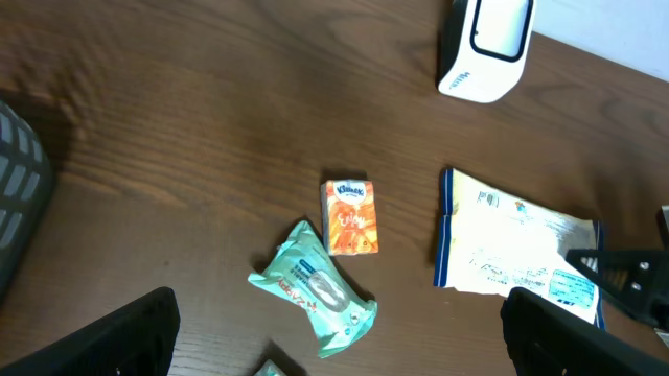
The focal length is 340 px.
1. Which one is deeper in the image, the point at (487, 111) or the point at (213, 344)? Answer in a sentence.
Of the point at (213, 344) and the point at (487, 111), the more remote from the camera is the point at (487, 111).
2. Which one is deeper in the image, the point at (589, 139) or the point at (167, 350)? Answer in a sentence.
Of the point at (167, 350) and the point at (589, 139), the more remote from the camera is the point at (589, 139).
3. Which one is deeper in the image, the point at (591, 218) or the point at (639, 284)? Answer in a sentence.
Of the point at (639, 284) and the point at (591, 218), the more remote from the camera is the point at (591, 218).
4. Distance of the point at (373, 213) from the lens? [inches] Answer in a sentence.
The z-distance from the camera to the point at (373, 213) is 13.7 inches.
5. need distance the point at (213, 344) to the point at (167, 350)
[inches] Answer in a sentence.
A string stretched from the point at (213, 344) to the point at (167, 350) would measure 9.8 inches.
